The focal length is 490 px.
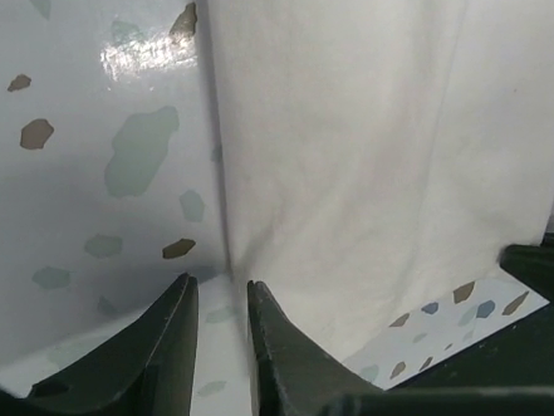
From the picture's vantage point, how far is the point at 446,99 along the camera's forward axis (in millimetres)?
163

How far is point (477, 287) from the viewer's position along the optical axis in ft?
0.81

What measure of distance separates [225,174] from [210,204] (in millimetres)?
11

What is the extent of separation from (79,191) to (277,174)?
2.19 inches

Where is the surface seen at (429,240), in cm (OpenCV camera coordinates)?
(6.0, 1.3, 19.7)

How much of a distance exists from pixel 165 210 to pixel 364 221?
0.221 ft

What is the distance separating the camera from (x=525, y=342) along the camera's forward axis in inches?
11.92

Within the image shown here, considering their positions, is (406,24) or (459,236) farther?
(459,236)

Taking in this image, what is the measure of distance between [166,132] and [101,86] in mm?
21

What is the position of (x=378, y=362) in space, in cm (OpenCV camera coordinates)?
(4.8, 7.4, 23.6)

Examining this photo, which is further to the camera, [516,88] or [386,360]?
[386,360]

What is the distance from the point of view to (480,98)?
170 mm

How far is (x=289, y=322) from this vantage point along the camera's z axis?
4.15 inches

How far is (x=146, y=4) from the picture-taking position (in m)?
0.11

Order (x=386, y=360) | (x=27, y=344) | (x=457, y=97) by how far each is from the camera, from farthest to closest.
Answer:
(x=386, y=360) → (x=457, y=97) → (x=27, y=344)

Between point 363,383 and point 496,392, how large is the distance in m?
0.04

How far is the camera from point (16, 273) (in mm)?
125

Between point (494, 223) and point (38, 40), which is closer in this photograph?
point (38, 40)

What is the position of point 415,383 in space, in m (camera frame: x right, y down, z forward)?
(0.073, 0.093, 0.263)

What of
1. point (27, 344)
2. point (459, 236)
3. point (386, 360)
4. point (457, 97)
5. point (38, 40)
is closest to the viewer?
point (38, 40)

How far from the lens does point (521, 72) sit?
172 millimetres

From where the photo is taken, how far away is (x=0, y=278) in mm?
124

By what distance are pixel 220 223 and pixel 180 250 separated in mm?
15
